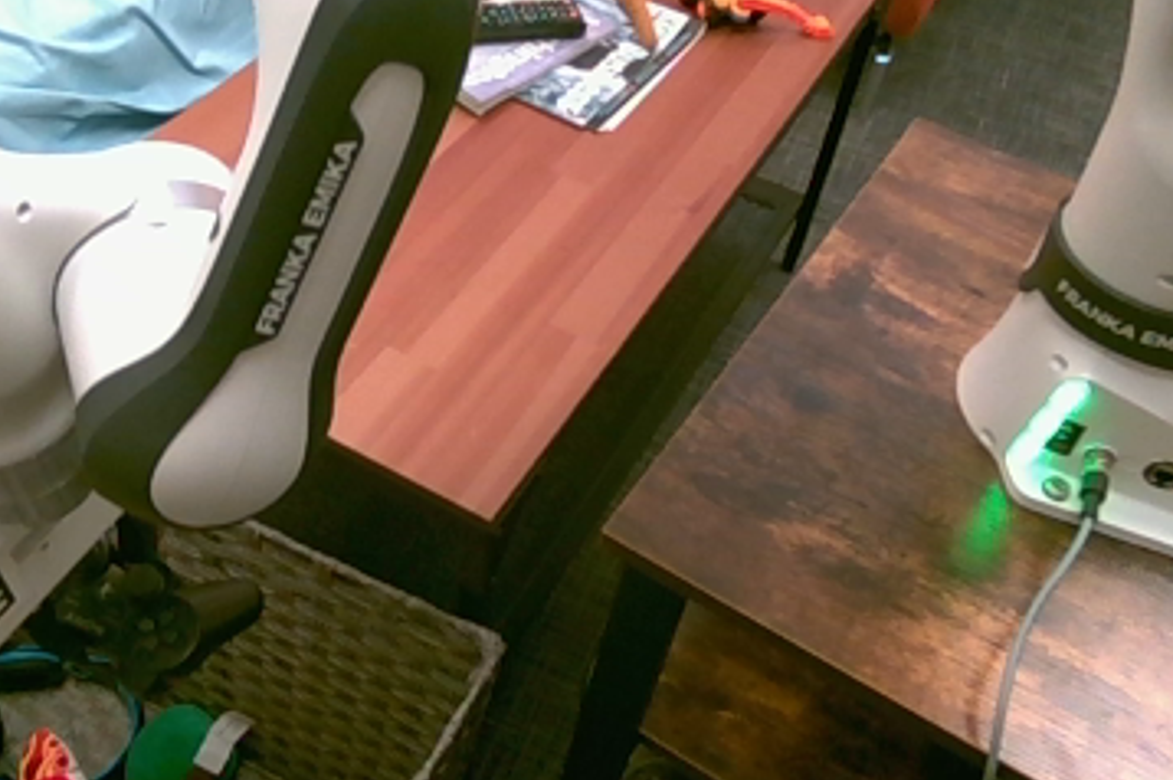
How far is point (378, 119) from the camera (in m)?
0.447
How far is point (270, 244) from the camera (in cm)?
45.7
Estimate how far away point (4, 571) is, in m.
0.629
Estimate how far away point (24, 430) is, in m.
0.563
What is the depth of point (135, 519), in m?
0.719
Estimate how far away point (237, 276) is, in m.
0.464
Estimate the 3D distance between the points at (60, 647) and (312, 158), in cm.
39.0
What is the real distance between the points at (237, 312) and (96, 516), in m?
0.254
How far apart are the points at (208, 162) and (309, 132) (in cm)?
14.8
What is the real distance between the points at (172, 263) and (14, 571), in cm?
21.4
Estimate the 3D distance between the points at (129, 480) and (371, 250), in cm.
13.4
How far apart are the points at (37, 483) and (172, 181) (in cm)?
15.4
